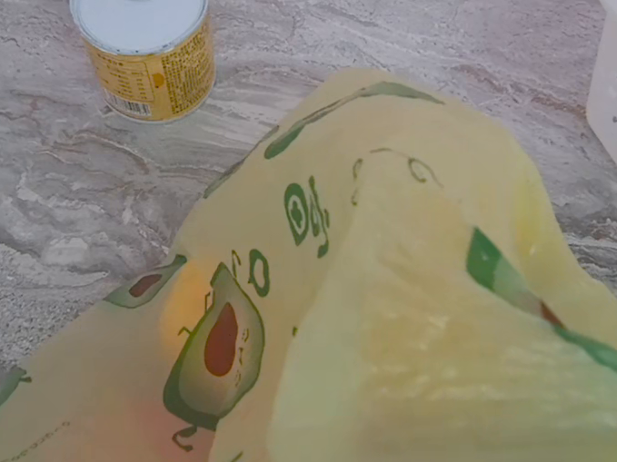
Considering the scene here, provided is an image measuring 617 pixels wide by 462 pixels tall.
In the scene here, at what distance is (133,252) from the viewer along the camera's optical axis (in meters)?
0.335

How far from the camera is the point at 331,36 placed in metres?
0.405

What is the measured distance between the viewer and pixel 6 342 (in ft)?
1.020

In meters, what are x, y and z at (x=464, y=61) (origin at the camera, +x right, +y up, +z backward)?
(0.103, 0.107, -0.406)

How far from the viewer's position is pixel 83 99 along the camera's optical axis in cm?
37.3

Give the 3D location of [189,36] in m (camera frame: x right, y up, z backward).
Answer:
(-0.065, 0.099, -0.324)

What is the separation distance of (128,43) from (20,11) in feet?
0.436

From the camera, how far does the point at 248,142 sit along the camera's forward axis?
36.9 cm

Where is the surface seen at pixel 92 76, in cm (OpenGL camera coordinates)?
(-13.8, 9.2, -38.0)

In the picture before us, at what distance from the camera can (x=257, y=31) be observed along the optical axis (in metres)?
0.403

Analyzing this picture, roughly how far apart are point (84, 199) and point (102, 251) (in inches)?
1.31

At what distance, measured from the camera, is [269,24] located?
407mm

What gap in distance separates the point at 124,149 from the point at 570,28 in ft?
1.021

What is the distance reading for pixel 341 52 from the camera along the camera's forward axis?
401 mm

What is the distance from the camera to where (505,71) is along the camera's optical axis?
1.327ft
